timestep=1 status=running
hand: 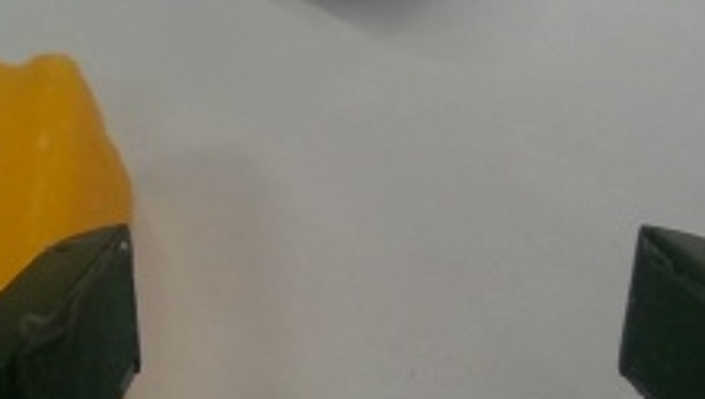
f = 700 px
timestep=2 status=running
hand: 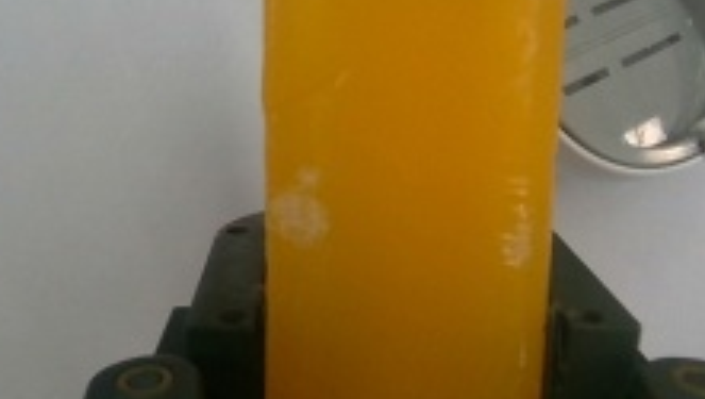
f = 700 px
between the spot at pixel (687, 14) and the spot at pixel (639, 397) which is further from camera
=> the spot at pixel (687, 14)
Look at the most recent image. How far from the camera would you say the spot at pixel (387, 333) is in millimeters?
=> ~72 millimetres
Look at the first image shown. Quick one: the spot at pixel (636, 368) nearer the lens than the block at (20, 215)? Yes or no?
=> yes
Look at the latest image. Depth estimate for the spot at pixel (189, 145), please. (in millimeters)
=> ~211 millimetres
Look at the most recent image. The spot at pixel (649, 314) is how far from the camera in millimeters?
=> ~218 millimetres
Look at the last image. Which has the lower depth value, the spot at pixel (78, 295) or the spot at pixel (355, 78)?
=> the spot at pixel (355, 78)
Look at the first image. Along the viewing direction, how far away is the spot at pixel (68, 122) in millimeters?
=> ~169 millimetres
